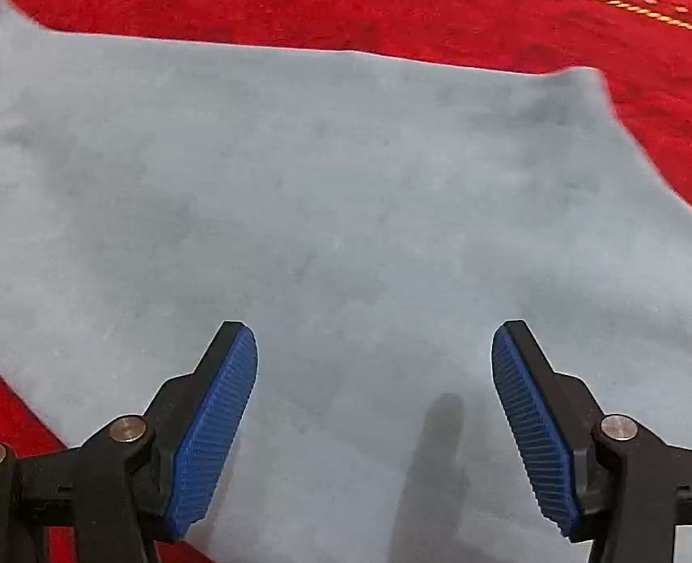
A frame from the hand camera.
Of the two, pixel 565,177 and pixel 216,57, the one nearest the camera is pixel 565,177.
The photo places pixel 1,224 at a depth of 0.186 meters.
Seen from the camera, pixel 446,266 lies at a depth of 0.162 meters.
